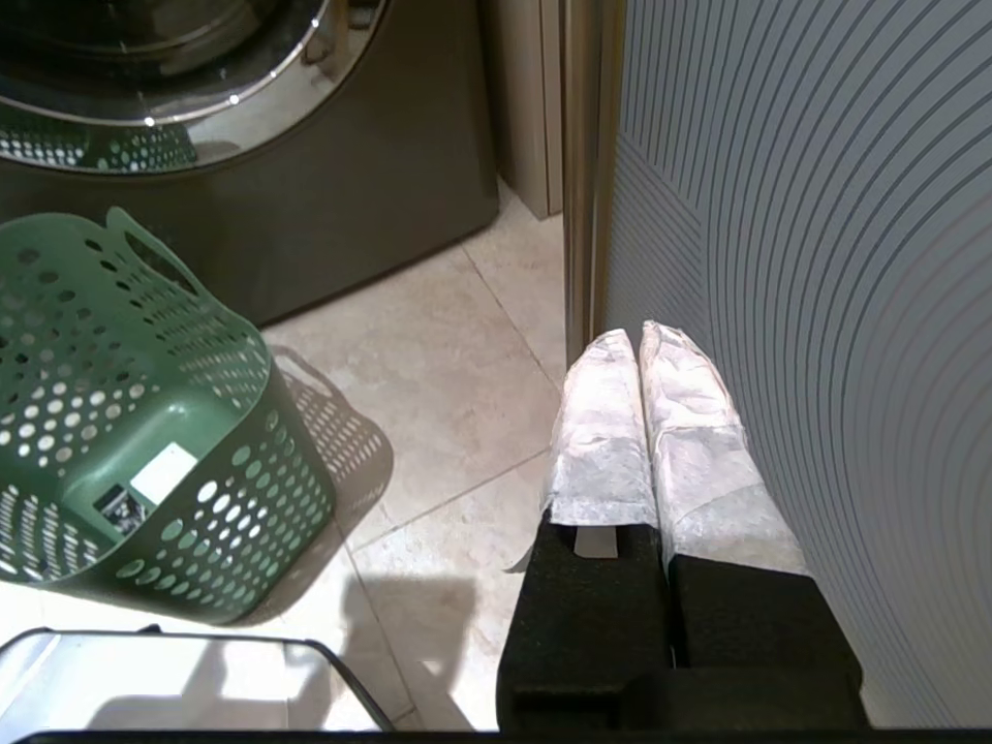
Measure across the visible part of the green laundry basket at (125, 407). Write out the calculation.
True size ~ 34.8 cm
Opposite edges: (125, 213), (125, 605)
Apparent size = 605 - 213 = 392 px
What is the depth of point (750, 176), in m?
0.433
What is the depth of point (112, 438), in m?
0.849
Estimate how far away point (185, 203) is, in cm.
76.3
